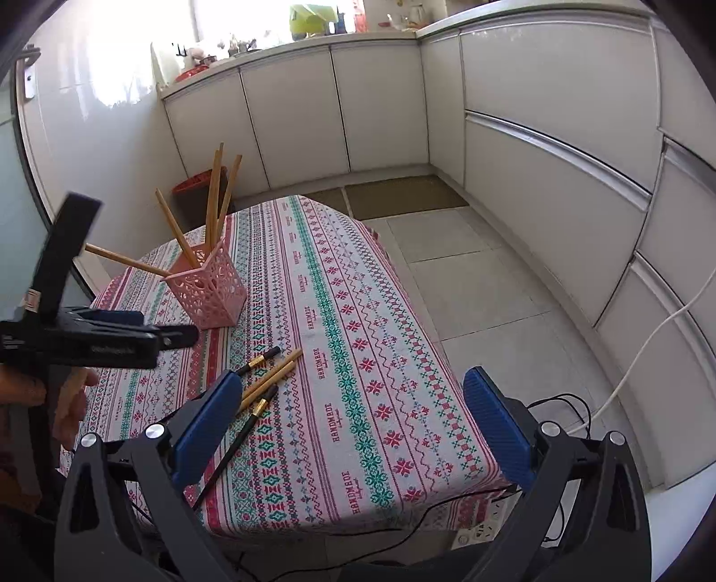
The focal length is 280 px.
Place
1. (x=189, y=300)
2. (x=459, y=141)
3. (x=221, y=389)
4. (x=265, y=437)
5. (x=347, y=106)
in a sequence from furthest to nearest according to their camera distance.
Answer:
(x=347, y=106) → (x=459, y=141) → (x=189, y=300) → (x=265, y=437) → (x=221, y=389)

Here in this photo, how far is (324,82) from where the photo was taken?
0.926 m

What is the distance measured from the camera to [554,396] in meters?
0.434

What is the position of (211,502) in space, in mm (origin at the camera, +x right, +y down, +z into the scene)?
(-136, 199, 181)

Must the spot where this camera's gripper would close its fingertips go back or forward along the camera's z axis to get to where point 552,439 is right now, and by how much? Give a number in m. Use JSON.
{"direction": "back", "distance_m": 0.074}

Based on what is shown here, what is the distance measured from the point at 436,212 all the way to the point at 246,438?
101.7 centimetres

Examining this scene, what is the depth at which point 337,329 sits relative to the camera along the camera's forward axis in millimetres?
325

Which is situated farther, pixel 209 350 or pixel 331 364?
pixel 209 350

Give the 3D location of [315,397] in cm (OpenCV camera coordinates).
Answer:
(-3.8, 10.3, 26.4)

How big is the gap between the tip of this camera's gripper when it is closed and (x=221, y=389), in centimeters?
6.4

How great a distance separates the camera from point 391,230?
3.157 feet

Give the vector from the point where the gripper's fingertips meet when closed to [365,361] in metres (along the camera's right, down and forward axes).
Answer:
(0.012, 0.033, 0.157)

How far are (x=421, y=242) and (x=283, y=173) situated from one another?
2.518 feet

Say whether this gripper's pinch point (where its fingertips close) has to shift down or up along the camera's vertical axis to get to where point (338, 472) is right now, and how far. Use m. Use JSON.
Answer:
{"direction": "down", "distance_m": 0.117}

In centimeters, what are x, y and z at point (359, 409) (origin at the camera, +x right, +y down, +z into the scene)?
(0.6, 10.9, 24.6)

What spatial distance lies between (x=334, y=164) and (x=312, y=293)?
1.047 meters

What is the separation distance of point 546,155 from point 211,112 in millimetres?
1288

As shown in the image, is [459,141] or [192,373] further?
[459,141]

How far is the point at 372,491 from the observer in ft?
0.615

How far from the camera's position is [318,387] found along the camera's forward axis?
27.2 centimetres

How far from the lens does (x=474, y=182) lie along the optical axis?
2.874 ft

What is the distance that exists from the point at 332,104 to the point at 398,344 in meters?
1.153

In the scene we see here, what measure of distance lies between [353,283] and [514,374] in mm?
409

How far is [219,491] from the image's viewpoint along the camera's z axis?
19.1 centimetres

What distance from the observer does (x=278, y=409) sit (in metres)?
0.257

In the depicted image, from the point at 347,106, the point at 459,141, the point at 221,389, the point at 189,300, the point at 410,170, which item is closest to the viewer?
the point at 221,389
